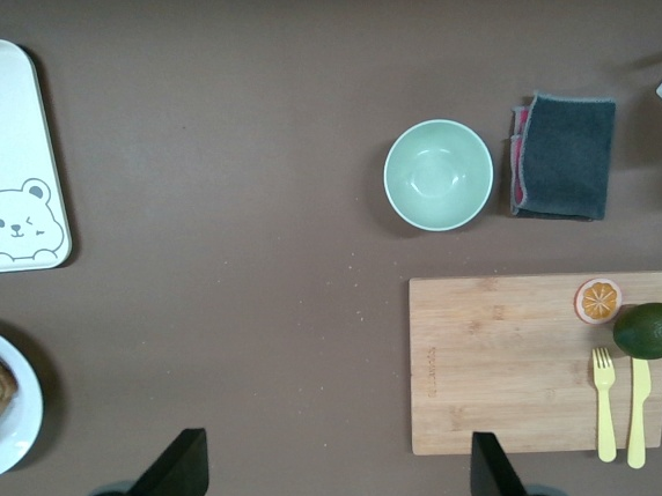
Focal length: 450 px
Input: Hit the plate at (21, 416) sideways toward the nearest side edge of the frame. Which way is that, right or left?
Output: left
Input: Suppose the wooden cutting board at (502, 346) moved straight down the image without any sideways drift. Would it end up in the right half of the frame?
Output: yes
Input: Which way should a virtual pan shift the view, right or left, so that the plate at (21, 416) drifts toward the edge?
Output: right
Input: Pulling the green bowl at (438, 172) to centre it in the picture: is the leading edge its right or left side?
Output: left
Input: Should someone behind the camera, looking the same way, grab the green bowl at (438, 172) with their left or right hand if they want to reach across their body?
Output: left
